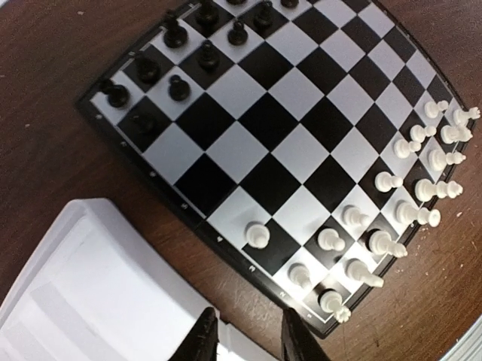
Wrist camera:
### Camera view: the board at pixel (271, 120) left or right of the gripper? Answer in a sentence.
Relative to my fingers, the board at pixel (271, 120) is on my right.

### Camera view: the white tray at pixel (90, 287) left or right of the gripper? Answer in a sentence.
Relative to my fingers, the white tray at pixel (90, 287) is on my left.

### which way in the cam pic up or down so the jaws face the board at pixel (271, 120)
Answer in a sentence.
To line up on the board at pixel (271, 120), the camera view shows the gripper should go up.

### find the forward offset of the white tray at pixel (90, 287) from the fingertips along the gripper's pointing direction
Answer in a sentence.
The fingertips would come level with the white tray at pixel (90, 287) after a forward move of 6.0 cm.

